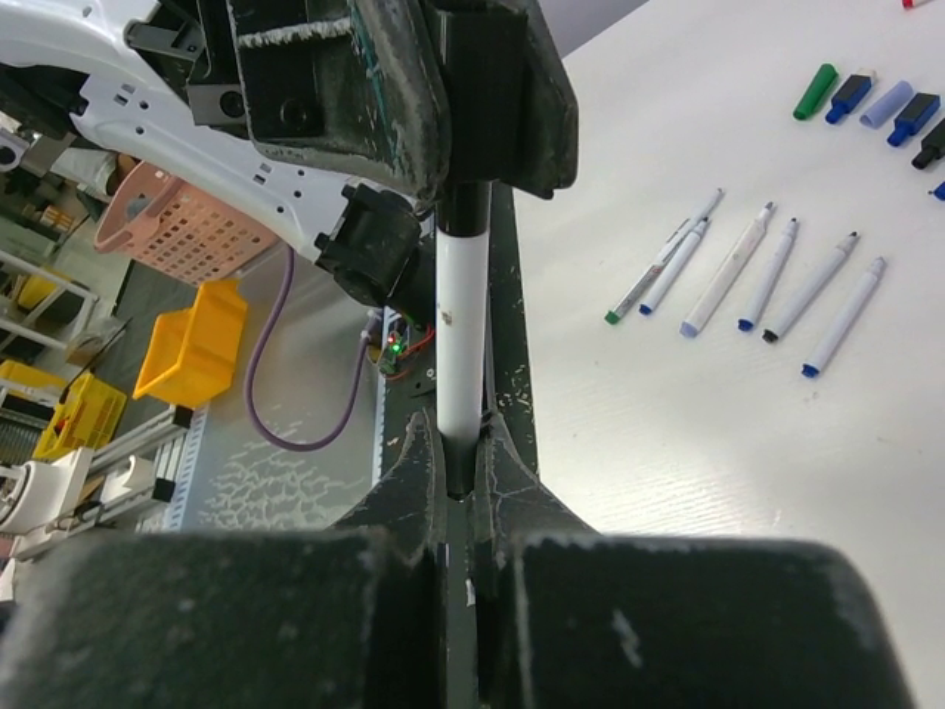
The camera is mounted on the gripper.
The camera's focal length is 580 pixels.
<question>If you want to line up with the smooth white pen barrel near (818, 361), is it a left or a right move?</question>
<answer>Right</answer>
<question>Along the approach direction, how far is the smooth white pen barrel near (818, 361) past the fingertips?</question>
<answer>About 5.1 inches</answer>
